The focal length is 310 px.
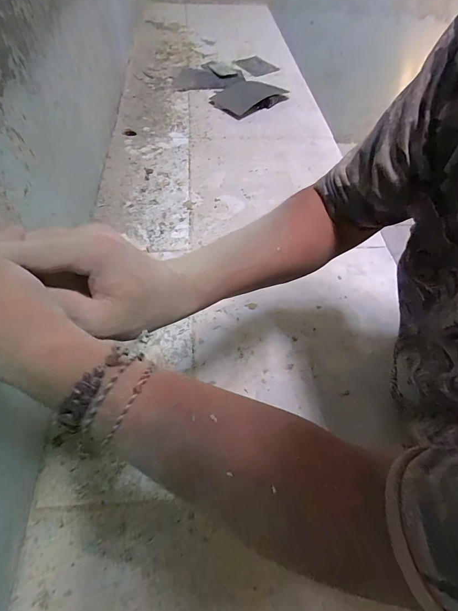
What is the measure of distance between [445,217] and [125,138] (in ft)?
2.58

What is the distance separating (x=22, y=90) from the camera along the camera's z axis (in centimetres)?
35.4

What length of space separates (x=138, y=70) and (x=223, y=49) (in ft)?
1.26

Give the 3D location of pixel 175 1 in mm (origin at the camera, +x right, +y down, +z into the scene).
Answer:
(-276, -1563, 1442)

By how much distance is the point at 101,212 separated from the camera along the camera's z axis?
62.9cm

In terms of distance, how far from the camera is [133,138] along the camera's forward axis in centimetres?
77.7

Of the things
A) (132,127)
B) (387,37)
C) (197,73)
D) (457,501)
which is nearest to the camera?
(457,501)

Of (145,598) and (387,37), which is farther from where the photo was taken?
(387,37)

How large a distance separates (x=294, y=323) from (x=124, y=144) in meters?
0.63

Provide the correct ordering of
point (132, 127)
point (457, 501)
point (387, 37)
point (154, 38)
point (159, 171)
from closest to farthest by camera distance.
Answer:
point (457, 501) → point (159, 171) → point (132, 127) → point (154, 38) → point (387, 37)

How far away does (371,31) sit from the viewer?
1.60 metres

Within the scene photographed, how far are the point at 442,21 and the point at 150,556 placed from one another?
2.56m

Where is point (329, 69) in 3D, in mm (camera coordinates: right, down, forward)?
(576, -1389, 1717)

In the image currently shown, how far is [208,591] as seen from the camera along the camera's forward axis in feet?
1.20

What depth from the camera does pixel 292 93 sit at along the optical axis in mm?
936

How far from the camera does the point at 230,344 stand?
50.6 centimetres

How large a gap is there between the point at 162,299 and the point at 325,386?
354 millimetres

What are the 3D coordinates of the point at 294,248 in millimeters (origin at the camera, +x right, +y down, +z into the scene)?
(62, -58, 298)

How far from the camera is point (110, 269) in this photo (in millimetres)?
192

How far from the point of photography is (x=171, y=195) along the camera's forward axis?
0.68 m

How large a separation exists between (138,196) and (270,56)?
2.984 ft

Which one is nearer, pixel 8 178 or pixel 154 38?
pixel 8 178

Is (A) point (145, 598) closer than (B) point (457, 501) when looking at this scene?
No
